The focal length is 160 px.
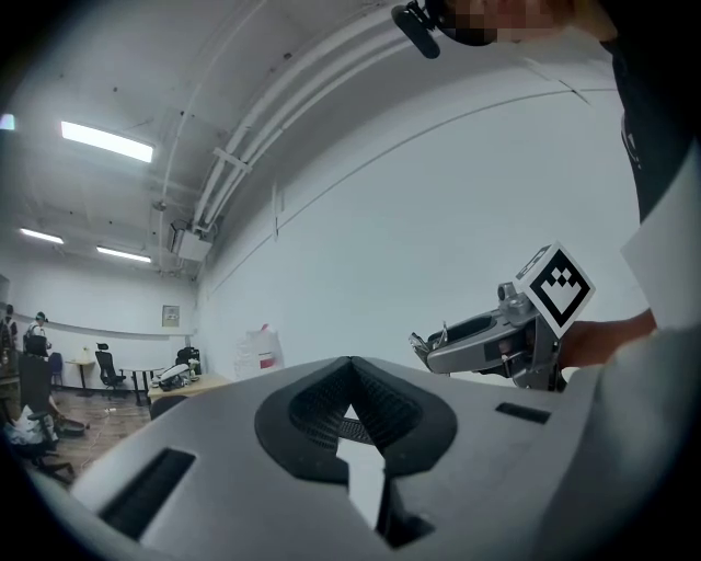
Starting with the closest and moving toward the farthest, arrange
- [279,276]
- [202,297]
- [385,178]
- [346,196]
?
1. [385,178]
2. [346,196]
3. [279,276]
4. [202,297]

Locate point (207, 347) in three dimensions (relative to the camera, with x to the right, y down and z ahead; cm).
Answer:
(-283.6, 142.5, 257.8)

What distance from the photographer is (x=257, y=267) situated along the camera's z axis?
1479 millimetres

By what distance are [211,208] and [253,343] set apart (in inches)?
71.01

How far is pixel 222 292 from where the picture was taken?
6.909 ft

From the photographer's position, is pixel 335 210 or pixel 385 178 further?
pixel 335 210

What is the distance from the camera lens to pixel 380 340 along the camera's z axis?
0.707 metres

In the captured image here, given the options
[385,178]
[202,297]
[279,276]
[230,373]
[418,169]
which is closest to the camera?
[418,169]

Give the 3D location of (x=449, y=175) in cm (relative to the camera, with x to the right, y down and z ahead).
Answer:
(46.4, -46.7, 61.7)

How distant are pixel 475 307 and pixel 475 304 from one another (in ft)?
0.040

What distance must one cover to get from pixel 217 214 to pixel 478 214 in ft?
8.604

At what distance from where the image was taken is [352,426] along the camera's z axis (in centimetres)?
63.1

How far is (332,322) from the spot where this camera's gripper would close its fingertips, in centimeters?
79.5

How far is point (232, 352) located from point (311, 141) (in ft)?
8.305

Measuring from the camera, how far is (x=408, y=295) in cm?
67.0

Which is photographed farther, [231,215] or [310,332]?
[231,215]

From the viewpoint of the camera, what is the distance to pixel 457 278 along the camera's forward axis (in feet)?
1.859

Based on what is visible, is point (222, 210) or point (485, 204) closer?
point (485, 204)

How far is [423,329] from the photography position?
0.613 meters

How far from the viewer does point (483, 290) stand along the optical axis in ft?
1.656

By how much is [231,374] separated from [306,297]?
1.789 metres

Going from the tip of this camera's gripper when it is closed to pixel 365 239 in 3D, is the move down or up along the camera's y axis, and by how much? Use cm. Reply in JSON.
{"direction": "up", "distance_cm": 25.0}

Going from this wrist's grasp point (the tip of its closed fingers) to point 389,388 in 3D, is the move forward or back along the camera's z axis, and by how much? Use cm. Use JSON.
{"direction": "back", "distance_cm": 4.3}

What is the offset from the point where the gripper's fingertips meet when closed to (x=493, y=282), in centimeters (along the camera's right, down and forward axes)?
(52.1, -3.6, 37.8)

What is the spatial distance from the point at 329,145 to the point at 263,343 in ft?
5.424

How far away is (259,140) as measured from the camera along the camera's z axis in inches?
41.64

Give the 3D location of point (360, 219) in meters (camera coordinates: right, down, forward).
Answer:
(0.068, -0.314, 0.867)
